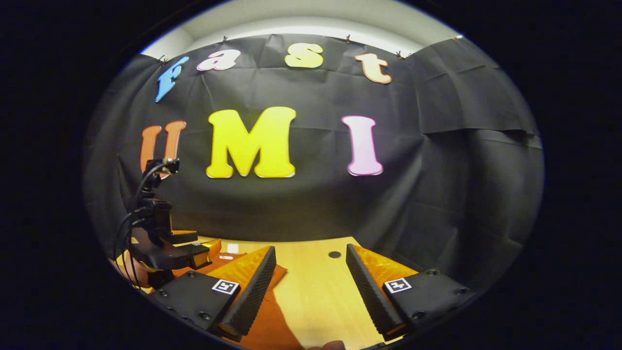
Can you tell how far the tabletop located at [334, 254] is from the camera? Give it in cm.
about 57.0 centimetres
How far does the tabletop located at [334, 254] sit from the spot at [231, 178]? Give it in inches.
about 21.3 inches
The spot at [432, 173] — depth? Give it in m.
about 0.607 metres
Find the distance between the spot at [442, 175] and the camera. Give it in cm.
about 55.0 centimetres
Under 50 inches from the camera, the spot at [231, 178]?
yep
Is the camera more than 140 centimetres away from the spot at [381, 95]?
nope
